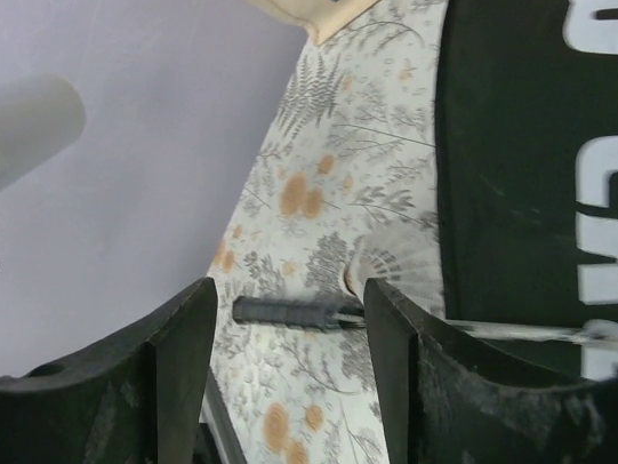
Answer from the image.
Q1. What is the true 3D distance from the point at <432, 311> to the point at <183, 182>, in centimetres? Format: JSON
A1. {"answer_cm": 40.2}

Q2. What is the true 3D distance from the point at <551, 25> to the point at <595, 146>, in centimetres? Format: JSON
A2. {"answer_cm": 8.2}

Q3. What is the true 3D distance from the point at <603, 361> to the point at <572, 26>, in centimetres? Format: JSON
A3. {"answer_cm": 17.1}

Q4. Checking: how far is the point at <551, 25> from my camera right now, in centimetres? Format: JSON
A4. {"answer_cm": 25.0}

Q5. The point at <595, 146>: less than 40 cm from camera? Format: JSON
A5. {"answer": true}

